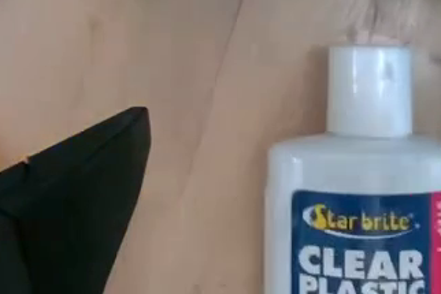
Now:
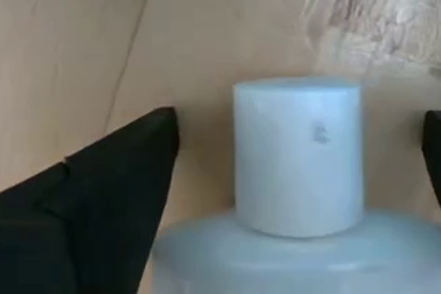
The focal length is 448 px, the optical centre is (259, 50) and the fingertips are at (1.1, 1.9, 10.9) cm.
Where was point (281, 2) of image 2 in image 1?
[329, 12]
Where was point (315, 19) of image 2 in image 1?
[352, 24]
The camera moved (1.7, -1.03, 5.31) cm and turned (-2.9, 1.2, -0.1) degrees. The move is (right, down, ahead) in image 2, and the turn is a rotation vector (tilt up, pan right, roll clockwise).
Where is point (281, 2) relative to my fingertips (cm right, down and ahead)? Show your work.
Match in image 1: (329, 12)
Lens distortion: small
Without the rotation = (329, 12) rotated by (2.9, -1.2, 0.1) degrees = (320, -11)
Shift in x = 320 - 281 = 39 px
Pixels from centre = 320 - 259 = 61 px
Depth = (focal length · move right - pixels from centre · move ahead) / shift = (448 · 1.7 - 61 · 5.31) / 39 = (761.6 - 323.91) / 39 = 437.69 / 39 = 11.2 cm
Right of the camera = (x - centre x) · depth / focal length = (281 - 259) · 11.2 / 448 = 0.5 cm
Down from the camera = (y - centre y) · depth / focal length = (2 - 50) · 11.2 / 448 = -1.2 cm
From the fingertips = (right, down, depth) - fingertips = (0.5, -1.2, 11.2) - (1.1, 1.9, 10.9) = (-0.6, -3.1, 0.3) cm
Between the fingers? no
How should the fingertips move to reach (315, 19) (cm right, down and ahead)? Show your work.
Match in image 1: (352, 24)
Lens distortion: small
Without the rotation = (352, 24) rotated by (2.9, -1.2, 0.1) degrees = (343, 1)
Shift in x = 343 - 315 = 28 px
Pixels from centre = 343 - 259 = 84 px
Depth = (focal length · move right - pixels from centre · move ahead) / shift = (448 · 1.7 - 84 · 5.31) / 28 = (761.6 - 446.04) / 28 = 315.56 / 28 = 11.3 cm
Right of the camera = (x - centre x) · depth / focal length = (315 - 259) · 11.3 / 448 = 1.4 cm
Down from the camera = (y - centre y) · depth / focal length = (19 - 50) · 11.3 / 448 = -0.8 cm
From the fingertips = (right, down, depth) - fingertips = (1.4, -0.8, 11.3) - (1.1, 1.9, 10.9) = (0.3, -2.7, 0.4) cm
Between the fingers? no
